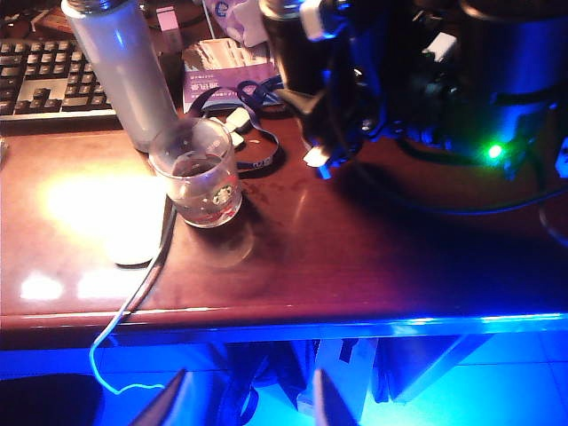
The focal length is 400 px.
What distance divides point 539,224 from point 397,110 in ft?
0.828

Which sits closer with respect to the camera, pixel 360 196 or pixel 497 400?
pixel 360 196

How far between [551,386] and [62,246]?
1.333 metres

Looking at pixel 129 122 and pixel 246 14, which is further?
pixel 246 14

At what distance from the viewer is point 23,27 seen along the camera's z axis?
0.620 metres

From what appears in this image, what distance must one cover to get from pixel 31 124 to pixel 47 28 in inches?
8.09

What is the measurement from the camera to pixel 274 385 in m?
1.194

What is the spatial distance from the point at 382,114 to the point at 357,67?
3.8cm

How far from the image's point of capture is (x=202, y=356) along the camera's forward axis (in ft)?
4.038

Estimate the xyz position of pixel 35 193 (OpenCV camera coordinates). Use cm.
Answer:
(-30.2, -2.5, 47.7)

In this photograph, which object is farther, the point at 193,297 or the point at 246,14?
the point at 246,14

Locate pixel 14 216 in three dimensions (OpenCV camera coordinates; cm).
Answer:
(-31.4, 0.3, 45.9)

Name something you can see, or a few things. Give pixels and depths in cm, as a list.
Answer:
- thermos (292, 61): 30.7 cm
- cup (198, 174): 39.6 cm
- lanyard (253, 143): 51.0 cm

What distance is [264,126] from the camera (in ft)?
1.727

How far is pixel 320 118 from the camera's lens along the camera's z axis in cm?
29.9

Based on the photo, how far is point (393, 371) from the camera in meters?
1.062

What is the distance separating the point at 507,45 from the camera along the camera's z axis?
0.734 ft

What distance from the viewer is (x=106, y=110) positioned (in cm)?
52.4
